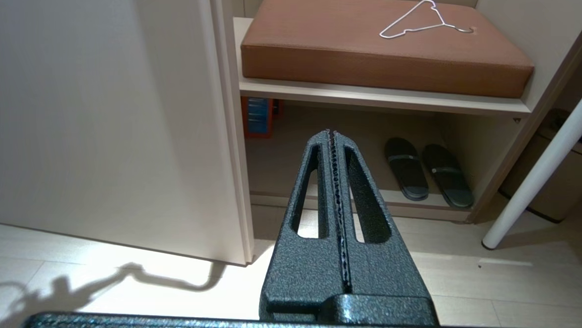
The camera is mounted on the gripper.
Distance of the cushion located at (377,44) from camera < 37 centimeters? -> No
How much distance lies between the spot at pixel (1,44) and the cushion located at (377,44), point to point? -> Approximately 72.3 centimeters
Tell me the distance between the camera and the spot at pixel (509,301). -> Approximately 82.3 centimeters
